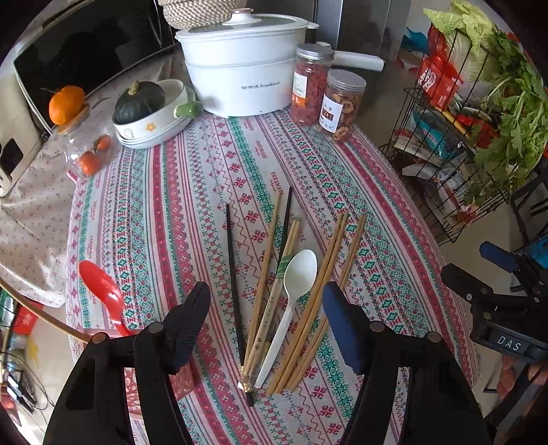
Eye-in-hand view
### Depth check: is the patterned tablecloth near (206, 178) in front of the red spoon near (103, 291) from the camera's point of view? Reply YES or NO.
NO.

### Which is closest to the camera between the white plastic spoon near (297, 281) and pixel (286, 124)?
The white plastic spoon near (297, 281).

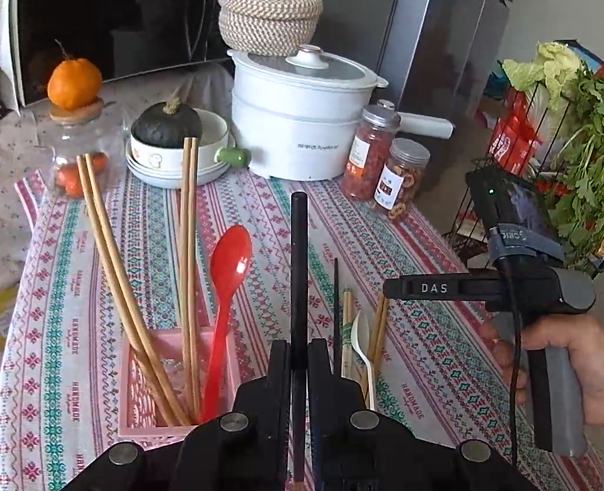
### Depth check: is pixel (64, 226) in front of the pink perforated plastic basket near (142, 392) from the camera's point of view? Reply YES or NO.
NO.

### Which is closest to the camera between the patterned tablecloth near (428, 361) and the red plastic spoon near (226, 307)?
The red plastic spoon.

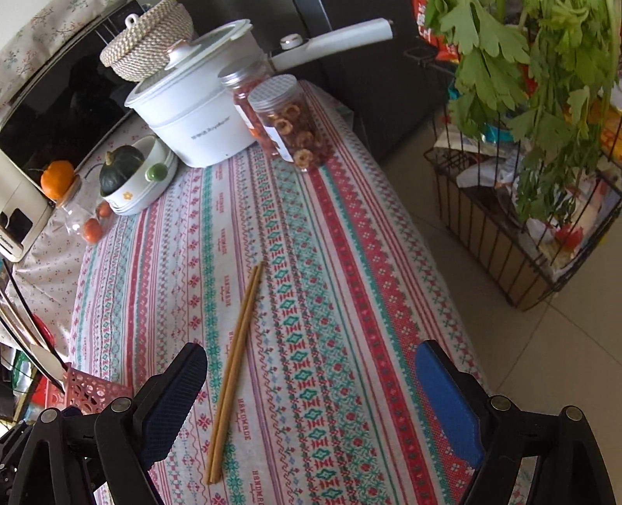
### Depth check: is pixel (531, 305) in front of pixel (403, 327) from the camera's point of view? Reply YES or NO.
NO.

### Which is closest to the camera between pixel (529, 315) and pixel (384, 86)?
Pixel (529, 315).

